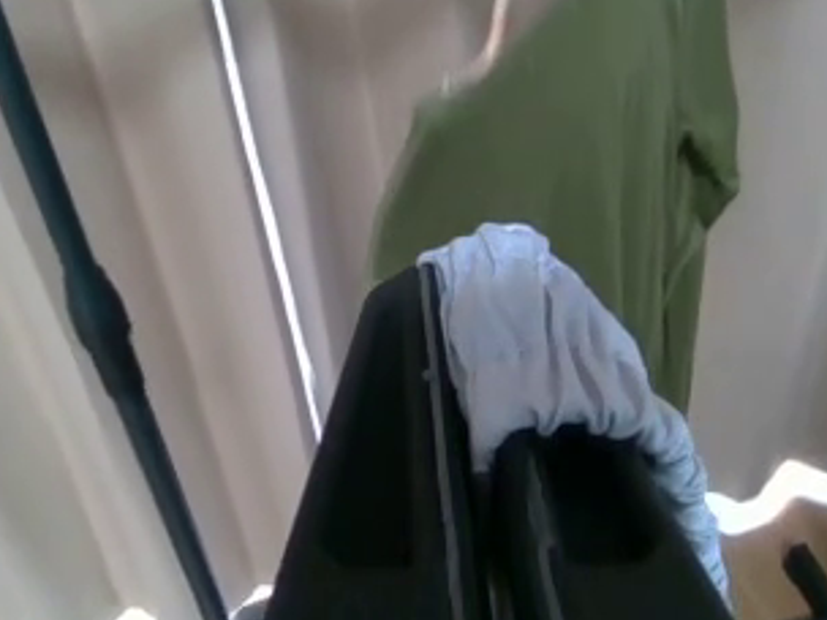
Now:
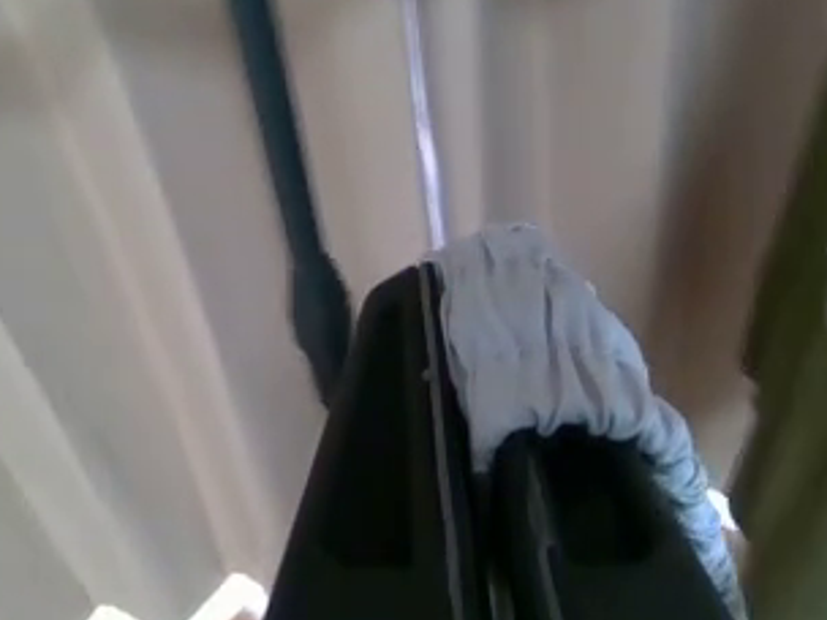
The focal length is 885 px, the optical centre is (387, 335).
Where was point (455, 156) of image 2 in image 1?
[284, 200]
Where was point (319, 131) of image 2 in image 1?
[159, 176]
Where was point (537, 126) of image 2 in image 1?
[355, 175]
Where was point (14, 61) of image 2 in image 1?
out of view
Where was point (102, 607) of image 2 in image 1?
out of view
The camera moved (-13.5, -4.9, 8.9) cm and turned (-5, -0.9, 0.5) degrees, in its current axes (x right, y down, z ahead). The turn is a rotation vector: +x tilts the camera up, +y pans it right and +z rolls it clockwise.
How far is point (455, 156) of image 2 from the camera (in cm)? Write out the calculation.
In image 1: (284, 200)
Lens distortion: small
With the camera's turn undone = (284, 200) rotated by (5, 0.9, -0.5) degrees = (295, 121)
Shift in x = 295 - 455 = -160 px
Pixels from centre = 295 - 387 = -92 px
Depth = (focal length * move right - pixels from centre * move ahead) / shift = (885 * (-13.5) - (-92) * 8.9) / (-160) = (-11947.5 - (-818.8)) / (-160) = -11128.7 / (-160) = 69.6 cm
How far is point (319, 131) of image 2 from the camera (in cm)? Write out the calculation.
In image 1: (159, 176)
Lens distortion: small
With the camera's turn undone = (159, 176) rotated by (5, 0.9, -0.5) degrees = (168, 98)
Shift in x = 168 - 319 = -151 px
Pixels from centre = 168 - 387 = -219 px
Depth = (focal length * move right - pixels from centre * move ahead) / shift = (885 * (-13.5) - (-219) * 8.9) / (-151) = (-11947.5 - (-1949.1)) / (-151) = -9998.4 / (-151) = 66.2 cm
